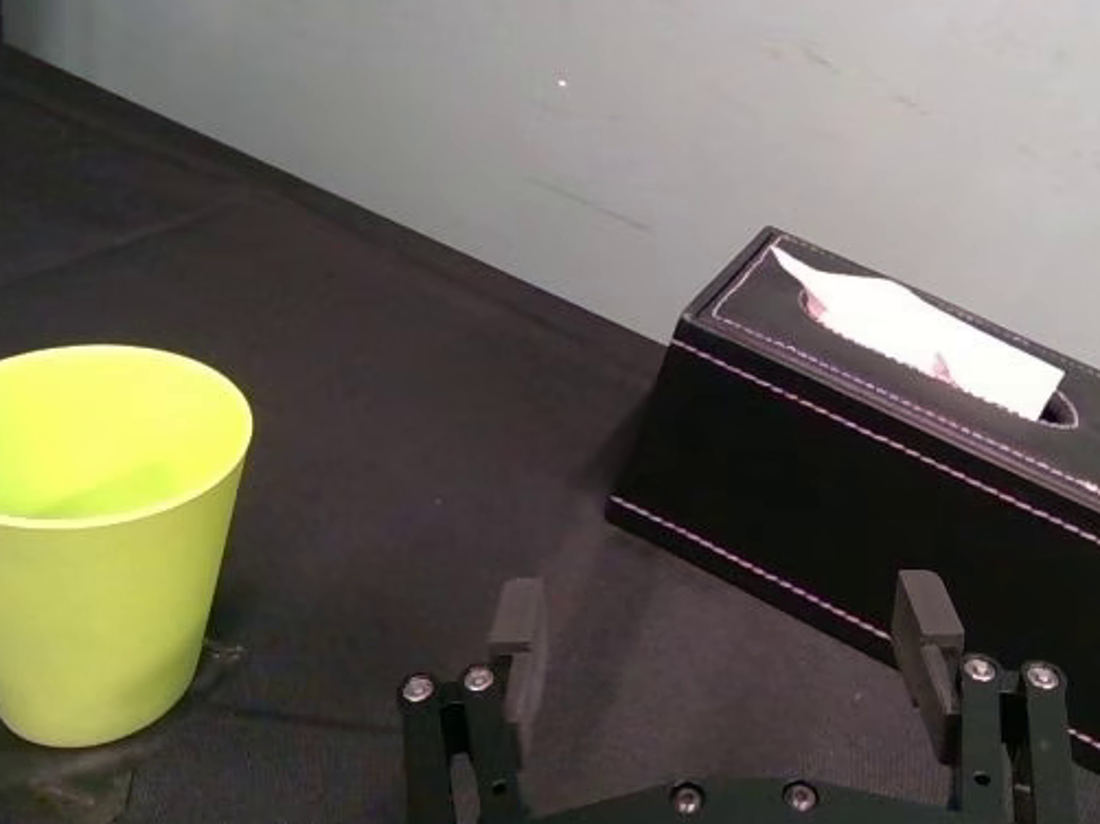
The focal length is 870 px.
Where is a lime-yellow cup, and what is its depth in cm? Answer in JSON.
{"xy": [95, 535], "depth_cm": 16.7}
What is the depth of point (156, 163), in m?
0.47
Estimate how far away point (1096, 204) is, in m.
0.61
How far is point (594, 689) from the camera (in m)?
0.27
